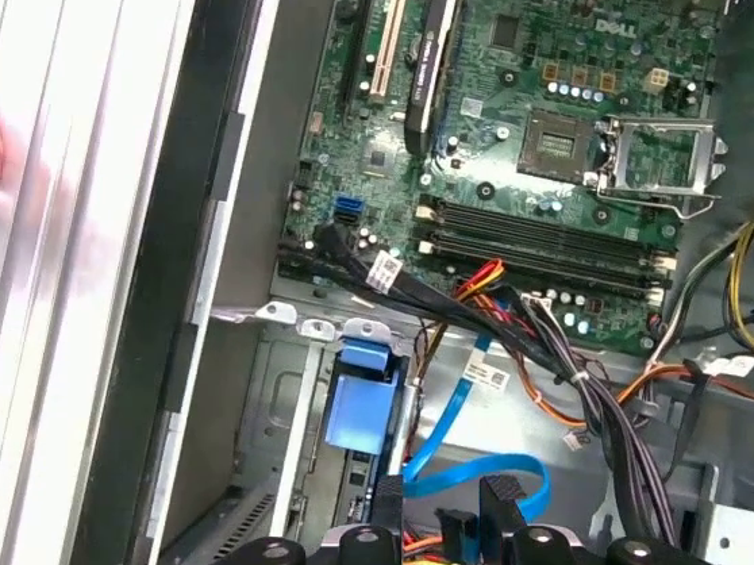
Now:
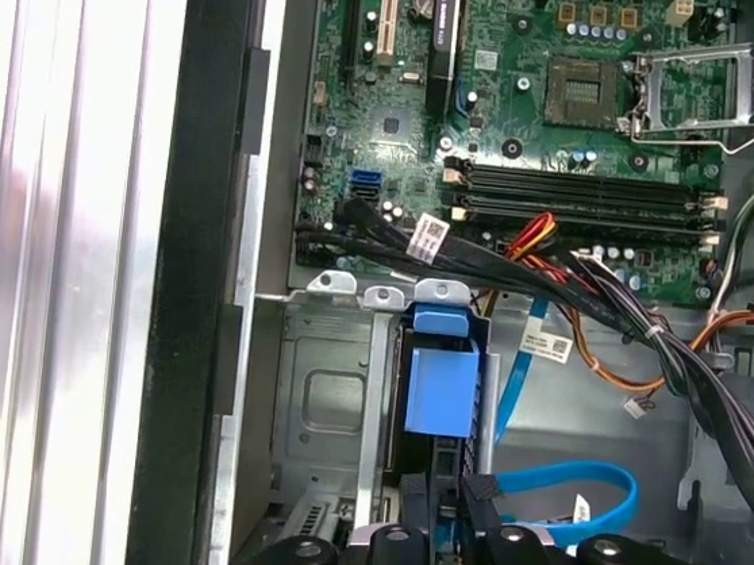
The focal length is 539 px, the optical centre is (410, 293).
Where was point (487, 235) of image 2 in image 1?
[451, 269]
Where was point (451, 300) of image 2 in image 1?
[375, 338]
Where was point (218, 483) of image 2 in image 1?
[162, 466]
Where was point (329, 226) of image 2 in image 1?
[309, 245]
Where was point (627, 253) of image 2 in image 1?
[578, 299]
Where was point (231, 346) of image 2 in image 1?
[185, 357]
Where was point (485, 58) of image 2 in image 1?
[471, 106]
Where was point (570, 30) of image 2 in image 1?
[552, 88]
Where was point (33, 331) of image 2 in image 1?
[41, 307]
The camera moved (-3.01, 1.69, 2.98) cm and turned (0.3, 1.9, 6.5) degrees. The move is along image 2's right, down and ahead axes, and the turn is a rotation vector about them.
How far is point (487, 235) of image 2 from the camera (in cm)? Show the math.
Match in image 1: (451, 269)
Lens distortion: small
Corrected for the turn = (451, 269) rotated by (-0.3, -1.9, -6.5) degrees = (430, 268)
Disparity in x = 430 - 487 = -57 px
Pixels from centre = 430 - 410 = 20 px
Depth = (focal length * move right - pixels from centre * move ahead) / disparity = (539 * (-3.01) - 20 * 2.98) / (-57) = (-1622.39 - 59.6) / (-57) = -1681.99 / (-57) = 29.5 cm
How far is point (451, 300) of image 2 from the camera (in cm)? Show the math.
Match in image 1: (375, 338)
Lens distortion: small
Corrected for the turn = (375, 338) rotated by (-0.3, -1.9, -6.5) degrees = (363, 346)
Disparity in x = 363 - 451 = -88 px
Pixels from centre = 363 - 410 = -47 px
Depth = (focal length * move right - pixels from centre * move ahead) / disparity = (539 * (-3.01) - (-47) * 2.98) / (-88) = (-1622.39 - (-140.06)) / (-88) = -1482.33 / (-88) = 16.8 cm
